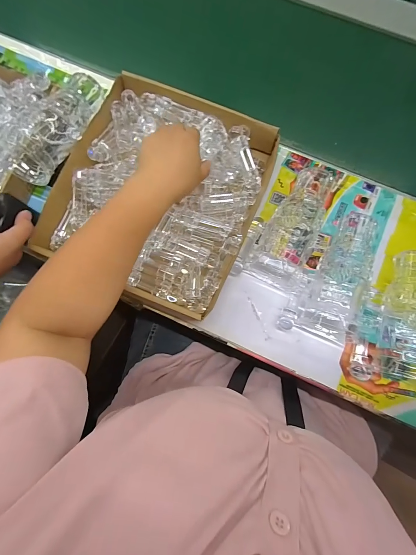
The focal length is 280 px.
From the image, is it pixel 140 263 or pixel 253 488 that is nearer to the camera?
pixel 253 488

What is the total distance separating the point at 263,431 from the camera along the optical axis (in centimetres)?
27.2

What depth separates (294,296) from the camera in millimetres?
420

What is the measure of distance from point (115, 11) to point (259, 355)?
48.10 inches

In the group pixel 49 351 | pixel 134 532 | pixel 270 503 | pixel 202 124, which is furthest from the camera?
pixel 202 124

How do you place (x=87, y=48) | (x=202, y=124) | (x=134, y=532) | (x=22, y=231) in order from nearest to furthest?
1. (x=134, y=532)
2. (x=22, y=231)
3. (x=202, y=124)
4. (x=87, y=48)

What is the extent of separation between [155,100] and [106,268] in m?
0.280

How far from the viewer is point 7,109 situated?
0.412 m

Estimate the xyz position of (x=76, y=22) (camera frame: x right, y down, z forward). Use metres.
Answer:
(-0.473, -0.920, 1.015)

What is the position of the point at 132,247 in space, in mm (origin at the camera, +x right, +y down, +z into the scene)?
(-86, -34, 321)

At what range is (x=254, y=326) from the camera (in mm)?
425

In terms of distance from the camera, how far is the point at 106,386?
0.711 meters

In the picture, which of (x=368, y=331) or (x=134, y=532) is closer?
(x=134, y=532)

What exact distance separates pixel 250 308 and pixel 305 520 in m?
0.257

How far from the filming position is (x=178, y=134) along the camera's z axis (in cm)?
33.8

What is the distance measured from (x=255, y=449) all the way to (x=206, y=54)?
1.211m

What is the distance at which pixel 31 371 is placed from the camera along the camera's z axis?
9.18 inches

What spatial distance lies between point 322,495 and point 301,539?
0.040 metres

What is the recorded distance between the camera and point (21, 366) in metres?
0.232

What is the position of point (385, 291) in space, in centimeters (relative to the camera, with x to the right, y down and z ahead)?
(26.2, 2.0, 41.5)

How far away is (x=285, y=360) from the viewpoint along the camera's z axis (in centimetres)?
41.2

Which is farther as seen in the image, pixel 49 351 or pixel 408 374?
pixel 408 374

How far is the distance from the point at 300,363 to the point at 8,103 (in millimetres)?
575
